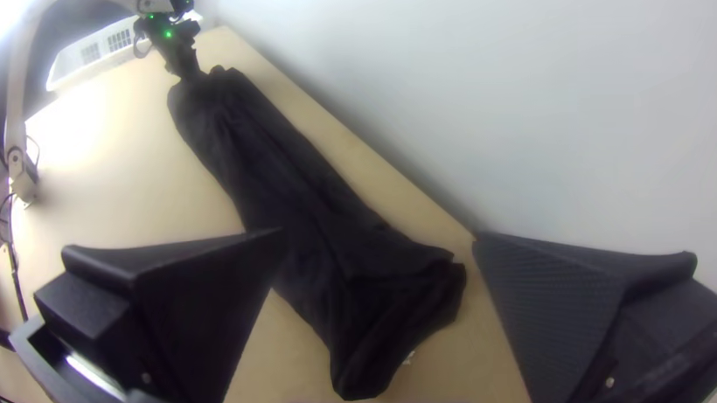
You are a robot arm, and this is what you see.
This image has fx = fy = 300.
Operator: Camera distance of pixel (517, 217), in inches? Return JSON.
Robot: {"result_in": 22.2}
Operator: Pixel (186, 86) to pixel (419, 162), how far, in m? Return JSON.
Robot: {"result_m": 0.547}
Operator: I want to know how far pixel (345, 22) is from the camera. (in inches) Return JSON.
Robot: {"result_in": 23.4}
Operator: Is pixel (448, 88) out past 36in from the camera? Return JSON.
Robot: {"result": false}
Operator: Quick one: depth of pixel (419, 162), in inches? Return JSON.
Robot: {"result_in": 26.5}
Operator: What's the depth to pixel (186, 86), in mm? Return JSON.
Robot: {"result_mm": 524}
